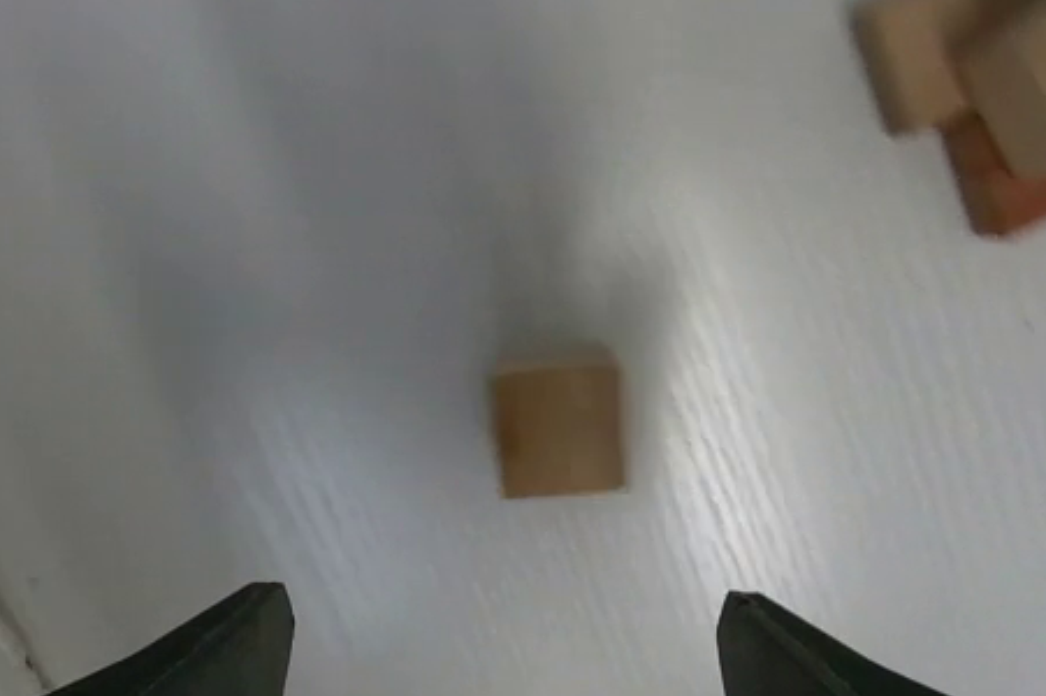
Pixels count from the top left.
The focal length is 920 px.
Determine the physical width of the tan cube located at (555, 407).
2.8 centimeters
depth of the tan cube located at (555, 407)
20.6 centimeters
